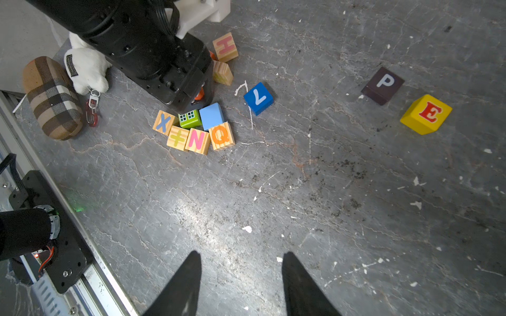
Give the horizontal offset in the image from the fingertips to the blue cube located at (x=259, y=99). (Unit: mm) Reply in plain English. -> The off-center distance of the blue cube located at (x=259, y=99) from the gripper centerline is 18 millimetres to the right.
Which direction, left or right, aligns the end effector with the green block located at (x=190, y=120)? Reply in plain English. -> To center on the green block located at (x=190, y=120), the arm must translate left.
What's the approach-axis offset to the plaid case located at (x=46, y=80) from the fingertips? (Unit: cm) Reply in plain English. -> The along-axis distance from the fingertips to the plaid case located at (x=46, y=80) works out to 25.6 centimetres.
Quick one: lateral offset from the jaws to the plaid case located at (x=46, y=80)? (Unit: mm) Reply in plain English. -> The lateral move that lines the hand up with the plaid case located at (x=46, y=80) is 335 millimetres to the left.
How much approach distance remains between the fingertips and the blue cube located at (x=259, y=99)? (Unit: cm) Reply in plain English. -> The approach depth from the fingertips to the blue cube located at (x=259, y=99) is about 18.2 centimetres.
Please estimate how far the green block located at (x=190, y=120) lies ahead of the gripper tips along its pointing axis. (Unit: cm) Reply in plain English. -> Looking down the gripper's axis, the fingertips are behind the green block located at (x=190, y=120) by 18.2 centimetres.
